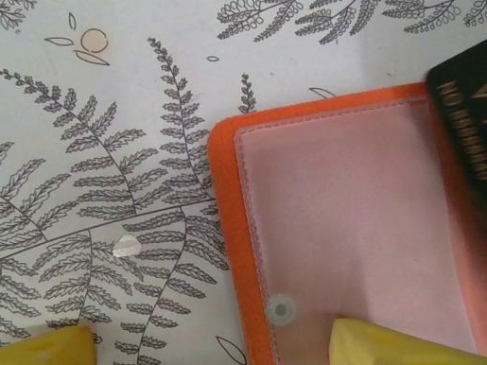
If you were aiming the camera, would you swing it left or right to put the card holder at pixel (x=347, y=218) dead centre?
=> right
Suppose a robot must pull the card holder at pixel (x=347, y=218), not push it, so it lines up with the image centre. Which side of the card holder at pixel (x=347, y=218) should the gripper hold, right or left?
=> left
